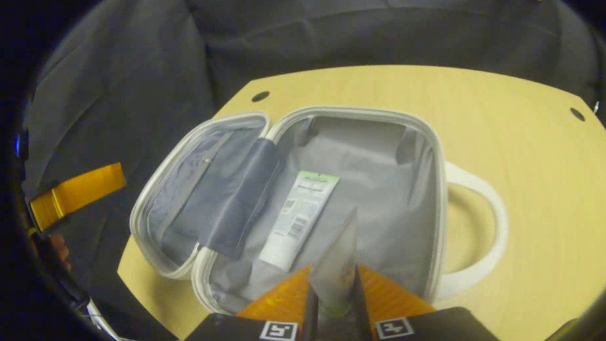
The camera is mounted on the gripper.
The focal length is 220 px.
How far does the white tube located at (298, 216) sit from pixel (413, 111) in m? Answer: 0.313 metres
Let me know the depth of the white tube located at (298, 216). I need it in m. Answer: 0.253 metres
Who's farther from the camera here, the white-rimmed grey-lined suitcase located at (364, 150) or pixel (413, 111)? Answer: Pixel (413, 111)
